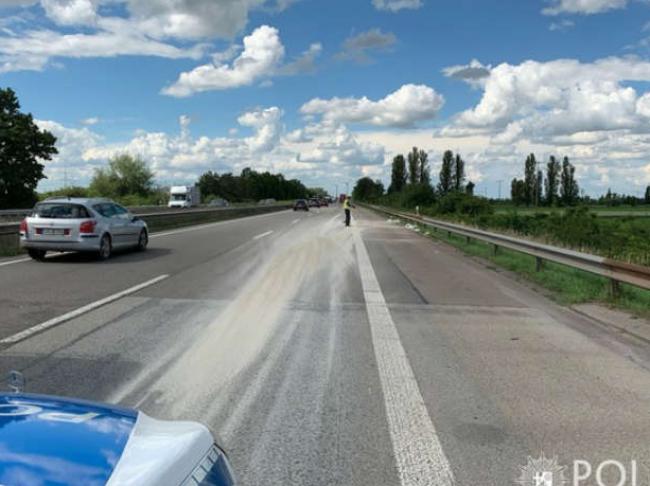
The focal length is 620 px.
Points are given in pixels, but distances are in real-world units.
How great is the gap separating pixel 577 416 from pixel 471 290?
709cm

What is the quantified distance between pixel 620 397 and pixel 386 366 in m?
2.18

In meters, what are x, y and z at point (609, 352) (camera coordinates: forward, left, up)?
(7.25, -3.32, -1.28)

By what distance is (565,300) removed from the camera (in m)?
10.9

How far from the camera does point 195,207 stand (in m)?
67.8

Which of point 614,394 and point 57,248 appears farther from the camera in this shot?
point 57,248

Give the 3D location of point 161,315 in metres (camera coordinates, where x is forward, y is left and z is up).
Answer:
(8.89, 2.33, -1.03)

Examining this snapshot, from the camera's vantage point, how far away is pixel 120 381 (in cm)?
559

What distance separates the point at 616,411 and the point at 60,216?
1357cm

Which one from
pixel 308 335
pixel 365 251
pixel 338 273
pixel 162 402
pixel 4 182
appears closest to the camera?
pixel 162 402

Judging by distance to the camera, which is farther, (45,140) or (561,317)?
(45,140)

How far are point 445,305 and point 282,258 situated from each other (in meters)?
7.47

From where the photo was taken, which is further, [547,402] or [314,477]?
[547,402]

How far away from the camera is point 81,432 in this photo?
202 centimetres

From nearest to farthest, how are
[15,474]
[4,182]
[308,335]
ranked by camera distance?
[15,474] < [308,335] < [4,182]

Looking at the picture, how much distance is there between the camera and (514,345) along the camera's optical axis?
7.47 metres

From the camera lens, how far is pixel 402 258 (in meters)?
17.9

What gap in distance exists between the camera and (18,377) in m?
2.69

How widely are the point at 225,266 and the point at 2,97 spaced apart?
59.4 metres

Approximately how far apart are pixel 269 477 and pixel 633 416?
308 cm

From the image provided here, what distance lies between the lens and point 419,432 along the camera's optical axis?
14.9ft

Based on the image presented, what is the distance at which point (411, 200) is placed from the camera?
224 ft

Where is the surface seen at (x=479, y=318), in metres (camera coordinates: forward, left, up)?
(9.20, -2.29, -1.12)
